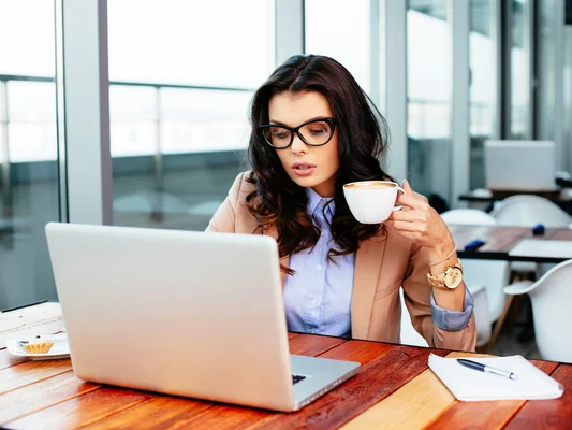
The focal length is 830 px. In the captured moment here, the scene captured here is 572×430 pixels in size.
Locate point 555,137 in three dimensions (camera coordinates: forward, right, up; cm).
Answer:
(1089, 353, 102)

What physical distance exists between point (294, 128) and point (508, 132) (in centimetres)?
759

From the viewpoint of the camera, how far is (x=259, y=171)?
2.16 m

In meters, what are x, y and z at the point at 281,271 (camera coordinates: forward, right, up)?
(2.06, -0.01, -0.14)

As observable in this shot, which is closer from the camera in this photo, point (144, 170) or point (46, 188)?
point (46, 188)

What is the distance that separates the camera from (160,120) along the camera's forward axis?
3828 millimetres

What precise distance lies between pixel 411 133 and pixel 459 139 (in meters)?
1.24

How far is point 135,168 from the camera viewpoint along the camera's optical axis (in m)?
3.52

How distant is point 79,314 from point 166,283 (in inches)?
8.7

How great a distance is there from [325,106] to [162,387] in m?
0.85

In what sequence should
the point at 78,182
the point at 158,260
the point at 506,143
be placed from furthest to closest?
the point at 506,143 > the point at 78,182 > the point at 158,260

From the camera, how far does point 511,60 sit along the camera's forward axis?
9103mm

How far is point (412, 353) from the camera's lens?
1.74 m

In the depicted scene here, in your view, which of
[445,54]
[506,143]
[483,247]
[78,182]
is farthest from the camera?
[445,54]

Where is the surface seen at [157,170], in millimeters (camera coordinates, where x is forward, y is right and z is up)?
(3800, -587, 203)

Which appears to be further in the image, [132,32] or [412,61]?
[412,61]

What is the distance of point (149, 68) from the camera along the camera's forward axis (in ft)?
11.2

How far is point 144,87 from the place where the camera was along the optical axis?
3423 millimetres

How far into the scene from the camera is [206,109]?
3983mm

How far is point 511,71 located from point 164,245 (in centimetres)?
848

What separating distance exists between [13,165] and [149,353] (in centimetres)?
152

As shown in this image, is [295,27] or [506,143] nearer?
[295,27]

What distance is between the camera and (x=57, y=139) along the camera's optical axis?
2797mm
